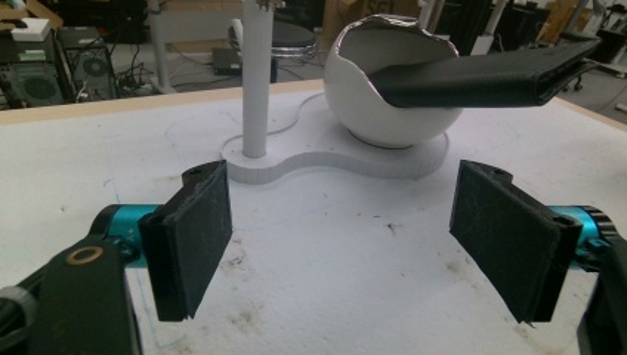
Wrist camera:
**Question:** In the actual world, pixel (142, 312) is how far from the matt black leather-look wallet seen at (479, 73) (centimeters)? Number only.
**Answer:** 24.9

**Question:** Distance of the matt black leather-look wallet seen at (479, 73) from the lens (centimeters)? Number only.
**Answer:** 21.1

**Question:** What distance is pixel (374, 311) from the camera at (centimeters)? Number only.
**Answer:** 18.9

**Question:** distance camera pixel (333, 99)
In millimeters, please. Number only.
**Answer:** 296

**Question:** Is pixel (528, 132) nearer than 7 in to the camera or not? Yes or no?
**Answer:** No.

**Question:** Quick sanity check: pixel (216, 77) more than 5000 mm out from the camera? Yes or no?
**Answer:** No.

